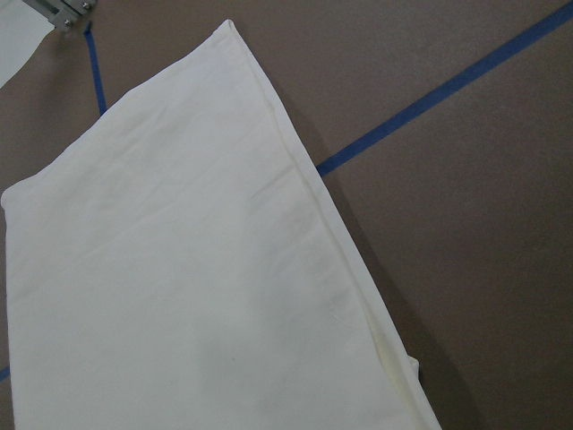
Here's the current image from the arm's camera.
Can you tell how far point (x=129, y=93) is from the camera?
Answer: Maybe 16.4 in.
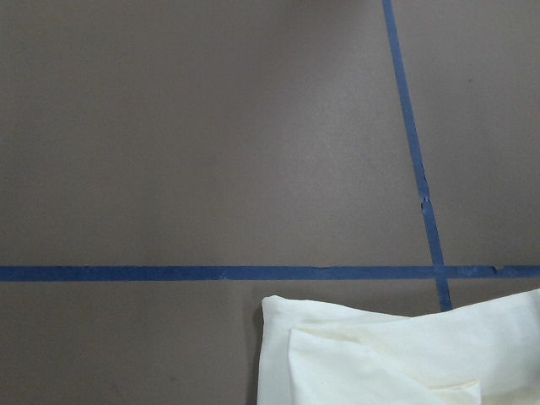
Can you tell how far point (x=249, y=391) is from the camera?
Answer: Maybe 9.9 in.
